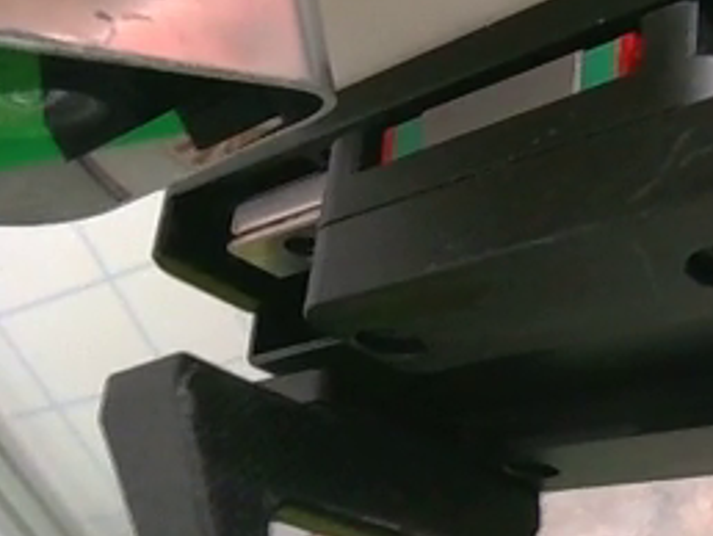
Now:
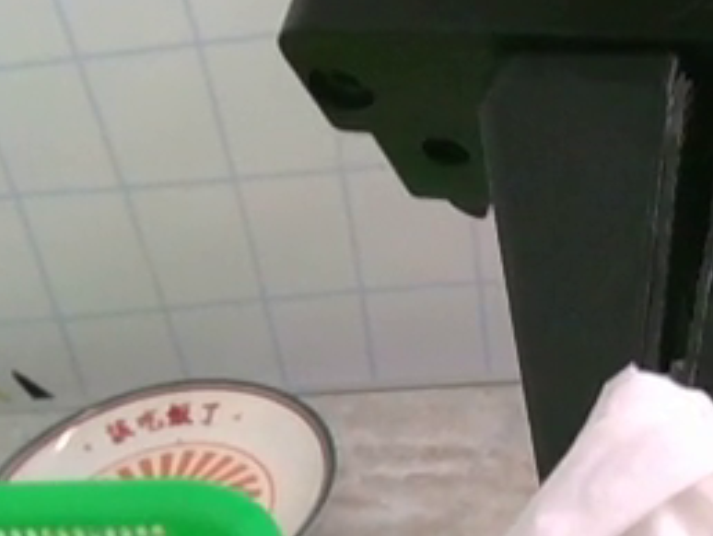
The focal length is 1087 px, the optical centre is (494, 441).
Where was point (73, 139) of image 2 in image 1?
[210, 318]
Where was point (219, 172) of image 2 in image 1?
hidden
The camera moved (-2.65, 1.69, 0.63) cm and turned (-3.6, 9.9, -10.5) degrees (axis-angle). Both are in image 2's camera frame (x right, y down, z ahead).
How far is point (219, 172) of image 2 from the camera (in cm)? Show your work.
In image 1: hidden, so can't triangulate
Depth by eye ≈ 67.6 cm
